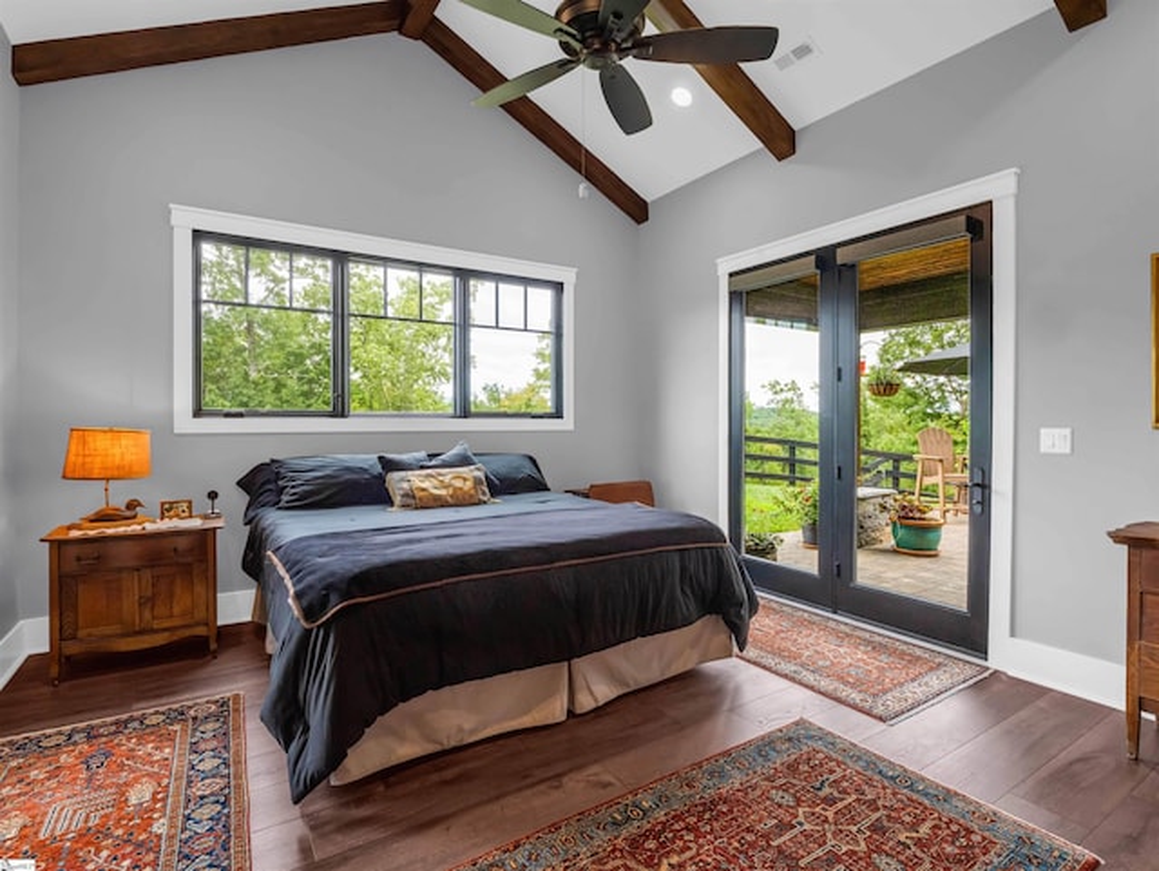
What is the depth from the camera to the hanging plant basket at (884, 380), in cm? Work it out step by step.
Opposite edges: (865, 382), (902, 382)
Real span across the view: about 21.6 cm
Apparent span = 902 - 865 = 37 px
Focal length: about 610 px
Distance from the camera = focal length * real span / apparent span = 610 * 21.6 / 37 = 356.1 cm
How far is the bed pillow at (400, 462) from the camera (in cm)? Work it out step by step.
Opposite edges: (378, 464), (429, 461)
Real span across the view: about 31.7 cm
Apparent span = sqrt((429 - 378)^2 + (464 - 461)^2) = 51 px
Distance from the camera = focal length * real span / apparent span = 610 * 31.7 / 51 = 379.2 cm
